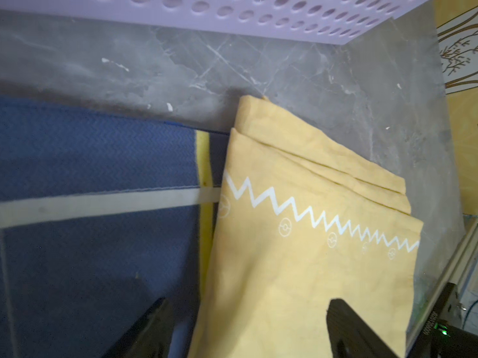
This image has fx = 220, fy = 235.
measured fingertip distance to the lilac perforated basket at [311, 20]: 17.7 cm
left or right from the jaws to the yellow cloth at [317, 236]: Right
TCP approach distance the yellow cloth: 6.0 cm
